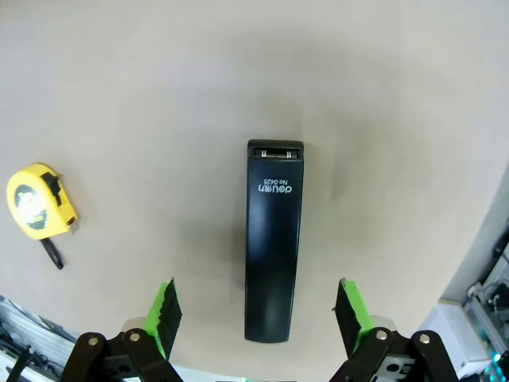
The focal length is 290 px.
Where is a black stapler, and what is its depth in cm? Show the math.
Location: (274, 247)
Endpoints: (246, 241), (298, 242)
Apparent span = √((298 - 246)² + (242 - 241)²) = 52 px
Real span ≈ 2.7 cm
Depth = focal length · real span / apparent span = 290 · 2.7 / 52 = 15.1 cm
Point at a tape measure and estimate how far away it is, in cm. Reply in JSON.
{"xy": [36, 203], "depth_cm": 17.1}
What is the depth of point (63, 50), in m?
0.147
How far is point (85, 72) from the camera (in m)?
0.153
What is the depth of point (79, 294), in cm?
23.7
